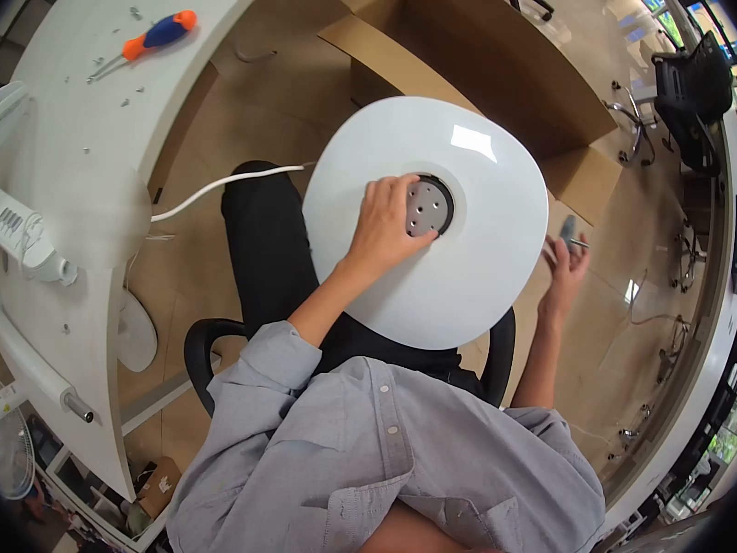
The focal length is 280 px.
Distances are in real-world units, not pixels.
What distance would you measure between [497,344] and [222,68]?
4.138ft

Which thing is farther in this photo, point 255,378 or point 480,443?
point 255,378

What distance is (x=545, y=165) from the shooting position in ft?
1.752

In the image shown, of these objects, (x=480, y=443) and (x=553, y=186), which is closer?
(x=480, y=443)

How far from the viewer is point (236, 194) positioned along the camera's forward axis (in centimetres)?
39.7

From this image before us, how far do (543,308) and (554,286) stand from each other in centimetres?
4.2

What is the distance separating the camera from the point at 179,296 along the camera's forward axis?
3.124ft

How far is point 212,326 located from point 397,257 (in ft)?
1.187

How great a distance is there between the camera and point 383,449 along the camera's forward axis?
0.257 meters

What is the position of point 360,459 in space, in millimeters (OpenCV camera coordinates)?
(-7, 182, 238)

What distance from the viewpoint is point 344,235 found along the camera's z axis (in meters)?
0.456

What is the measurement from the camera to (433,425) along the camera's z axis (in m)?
0.296

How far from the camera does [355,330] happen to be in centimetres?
49.9

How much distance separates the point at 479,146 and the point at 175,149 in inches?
42.53

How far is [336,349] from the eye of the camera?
0.491 meters

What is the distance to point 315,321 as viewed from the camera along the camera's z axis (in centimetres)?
36.5

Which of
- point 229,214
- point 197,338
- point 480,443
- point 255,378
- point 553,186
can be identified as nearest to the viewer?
point 480,443

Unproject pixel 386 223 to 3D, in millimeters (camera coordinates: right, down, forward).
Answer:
(23, -66, 353)

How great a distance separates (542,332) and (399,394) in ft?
0.793

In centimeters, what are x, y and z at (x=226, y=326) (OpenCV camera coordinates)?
(-26.8, 9.9, 48.8)

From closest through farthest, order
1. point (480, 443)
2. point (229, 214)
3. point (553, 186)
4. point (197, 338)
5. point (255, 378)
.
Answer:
point (480, 443) < point (255, 378) < point (229, 214) < point (197, 338) < point (553, 186)

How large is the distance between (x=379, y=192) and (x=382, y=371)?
0.249 metres
